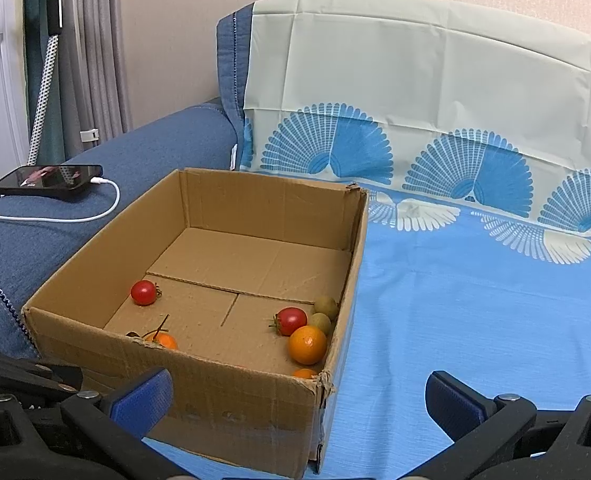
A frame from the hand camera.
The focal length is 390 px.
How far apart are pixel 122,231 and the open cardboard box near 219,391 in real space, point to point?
0.270 m
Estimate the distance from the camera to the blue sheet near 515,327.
0.473 m
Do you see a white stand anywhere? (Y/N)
N
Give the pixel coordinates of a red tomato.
143,291
